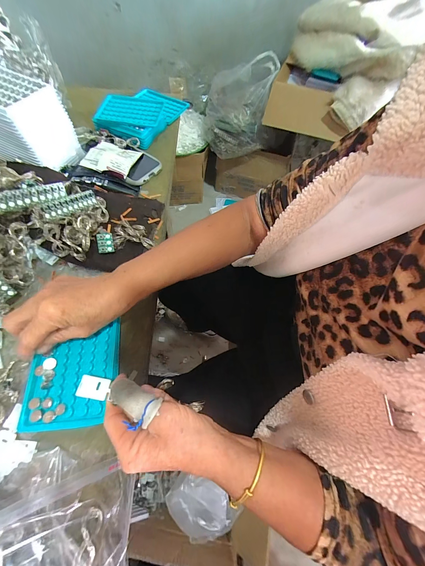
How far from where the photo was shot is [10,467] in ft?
0.813

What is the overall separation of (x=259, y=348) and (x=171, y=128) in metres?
0.575

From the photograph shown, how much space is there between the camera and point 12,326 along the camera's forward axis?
24.8 cm

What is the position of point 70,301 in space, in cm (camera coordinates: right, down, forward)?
(-14.9, 1.9, 24.2)

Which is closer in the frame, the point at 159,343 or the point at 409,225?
the point at 409,225

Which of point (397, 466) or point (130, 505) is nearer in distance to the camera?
point (397, 466)

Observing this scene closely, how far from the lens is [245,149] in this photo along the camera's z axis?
1181 millimetres

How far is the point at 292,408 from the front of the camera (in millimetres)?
293

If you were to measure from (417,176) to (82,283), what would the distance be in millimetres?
327

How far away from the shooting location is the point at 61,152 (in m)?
0.411

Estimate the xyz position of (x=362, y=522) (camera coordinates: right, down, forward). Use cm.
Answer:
(14.2, 22.7, 21.8)

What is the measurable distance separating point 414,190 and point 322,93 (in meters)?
1.236

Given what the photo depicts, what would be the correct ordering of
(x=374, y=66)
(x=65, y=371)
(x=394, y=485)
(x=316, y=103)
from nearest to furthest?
1. (x=394, y=485)
2. (x=65, y=371)
3. (x=374, y=66)
4. (x=316, y=103)

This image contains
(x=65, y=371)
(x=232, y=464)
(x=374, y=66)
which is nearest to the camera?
(x=232, y=464)

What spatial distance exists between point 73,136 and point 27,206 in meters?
0.196

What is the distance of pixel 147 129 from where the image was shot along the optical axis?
489 millimetres

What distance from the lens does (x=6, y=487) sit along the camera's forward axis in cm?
23.7

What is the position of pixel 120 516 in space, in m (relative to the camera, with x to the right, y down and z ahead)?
(-0.095, 0.242, 0.238)

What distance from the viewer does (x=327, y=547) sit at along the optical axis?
0.691 ft

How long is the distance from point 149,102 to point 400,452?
2.287 feet

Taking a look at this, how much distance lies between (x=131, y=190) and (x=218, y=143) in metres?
0.871

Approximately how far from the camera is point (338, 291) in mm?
268

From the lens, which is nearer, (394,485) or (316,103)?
(394,485)
